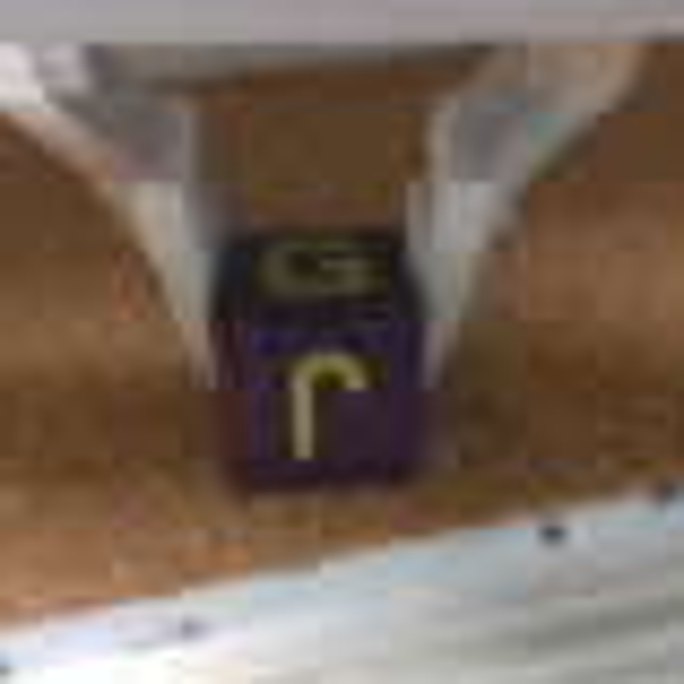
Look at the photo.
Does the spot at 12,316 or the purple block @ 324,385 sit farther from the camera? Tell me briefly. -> The spot at 12,316, it's more distant.
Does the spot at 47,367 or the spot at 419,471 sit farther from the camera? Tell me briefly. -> The spot at 47,367, it's more distant.
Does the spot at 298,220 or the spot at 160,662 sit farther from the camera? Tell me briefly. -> The spot at 298,220, it's more distant.
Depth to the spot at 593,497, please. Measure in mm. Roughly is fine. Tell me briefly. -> 159 mm, roughly.
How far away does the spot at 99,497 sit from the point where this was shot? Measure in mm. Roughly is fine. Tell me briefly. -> Depth: 164 mm.
